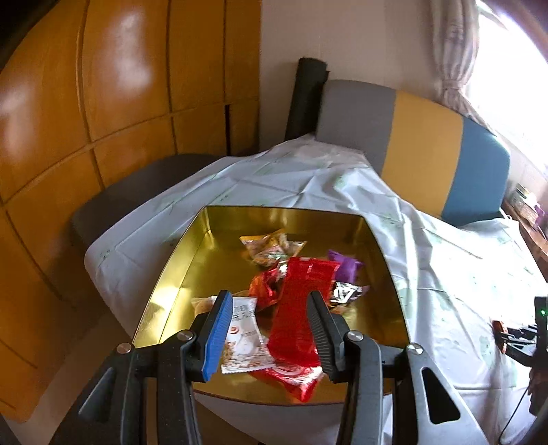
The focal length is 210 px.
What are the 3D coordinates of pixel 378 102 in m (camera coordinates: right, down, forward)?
(0.529, -0.662, 0.758)

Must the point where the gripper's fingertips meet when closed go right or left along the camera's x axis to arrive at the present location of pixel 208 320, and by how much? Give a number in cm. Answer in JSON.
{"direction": "left", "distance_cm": 2.7}

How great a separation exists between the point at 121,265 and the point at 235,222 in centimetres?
22.1

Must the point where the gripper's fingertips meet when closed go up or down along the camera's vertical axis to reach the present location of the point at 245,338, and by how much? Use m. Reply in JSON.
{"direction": "down", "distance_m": 0.062}

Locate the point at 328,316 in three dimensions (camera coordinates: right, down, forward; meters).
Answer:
(0.027, 0.035, 0.088)

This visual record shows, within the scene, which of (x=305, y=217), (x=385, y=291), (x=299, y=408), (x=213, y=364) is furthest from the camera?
(x=305, y=217)

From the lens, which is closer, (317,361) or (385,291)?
(317,361)

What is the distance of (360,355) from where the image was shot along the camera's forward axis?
0.062 meters

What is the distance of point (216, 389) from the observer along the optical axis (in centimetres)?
17.5

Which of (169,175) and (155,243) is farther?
(169,175)

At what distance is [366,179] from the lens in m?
0.537

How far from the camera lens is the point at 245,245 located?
32.1 cm

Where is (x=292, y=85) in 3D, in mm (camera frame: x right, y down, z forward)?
(153, -1001, 1105)

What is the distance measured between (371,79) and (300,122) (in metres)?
0.531

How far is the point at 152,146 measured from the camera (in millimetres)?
714

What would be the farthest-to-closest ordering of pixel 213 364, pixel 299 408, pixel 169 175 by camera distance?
1. pixel 169 175
2. pixel 299 408
3. pixel 213 364

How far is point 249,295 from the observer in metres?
0.248

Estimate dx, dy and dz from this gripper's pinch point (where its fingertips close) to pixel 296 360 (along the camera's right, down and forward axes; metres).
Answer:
(0.026, 0.080, 0.045)

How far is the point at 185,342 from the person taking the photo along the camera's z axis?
0.071 m

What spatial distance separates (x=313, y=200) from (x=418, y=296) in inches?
11.42

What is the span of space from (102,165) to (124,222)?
36.8 cm

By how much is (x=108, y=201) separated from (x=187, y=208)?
300 millimetres

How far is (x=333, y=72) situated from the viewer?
91.5cm

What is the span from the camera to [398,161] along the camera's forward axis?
0.818 meters

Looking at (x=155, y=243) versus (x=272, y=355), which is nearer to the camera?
(x=272, y=355)

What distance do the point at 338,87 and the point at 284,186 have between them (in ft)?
2.627

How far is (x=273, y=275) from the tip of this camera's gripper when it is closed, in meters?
0.111
